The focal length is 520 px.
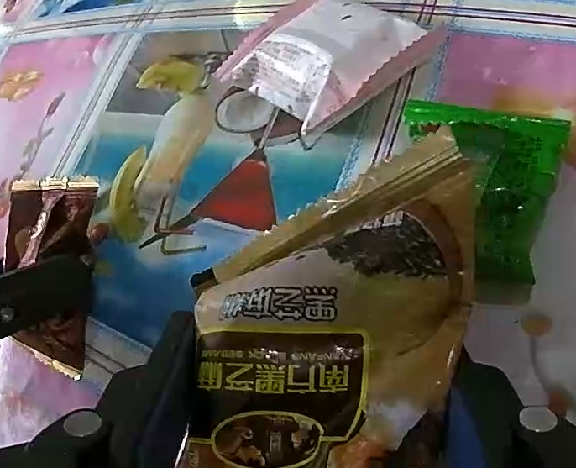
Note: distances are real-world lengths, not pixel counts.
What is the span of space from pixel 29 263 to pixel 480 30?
0.174m

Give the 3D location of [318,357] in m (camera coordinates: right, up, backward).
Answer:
(0.005, -0.022, -0.091)

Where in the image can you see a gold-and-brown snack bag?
(334,361)

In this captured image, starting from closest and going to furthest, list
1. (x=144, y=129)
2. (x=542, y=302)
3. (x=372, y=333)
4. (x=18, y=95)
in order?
1. (x=372, y=333)
2. (x=542, y=302)
3. (x=144, y=129)
4. (x=18, y=95)

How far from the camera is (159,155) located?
7.55 inches

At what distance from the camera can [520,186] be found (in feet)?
0.383

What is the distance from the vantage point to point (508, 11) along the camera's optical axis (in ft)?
0.497

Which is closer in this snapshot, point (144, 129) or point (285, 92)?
point (285, 92)

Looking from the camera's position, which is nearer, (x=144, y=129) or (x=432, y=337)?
(x=432, y=337)

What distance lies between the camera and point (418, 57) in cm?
14.8

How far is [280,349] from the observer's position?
93 millimetres

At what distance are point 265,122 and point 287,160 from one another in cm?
1.9

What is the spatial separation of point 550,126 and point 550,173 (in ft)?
0.044

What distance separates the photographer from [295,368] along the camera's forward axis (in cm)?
9.1

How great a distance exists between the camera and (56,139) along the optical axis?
0.227 m

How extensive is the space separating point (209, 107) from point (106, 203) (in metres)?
0.055

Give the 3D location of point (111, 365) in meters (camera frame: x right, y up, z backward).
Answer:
(-0.059, -0.045, -0.162)

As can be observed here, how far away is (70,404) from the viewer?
16.3cm
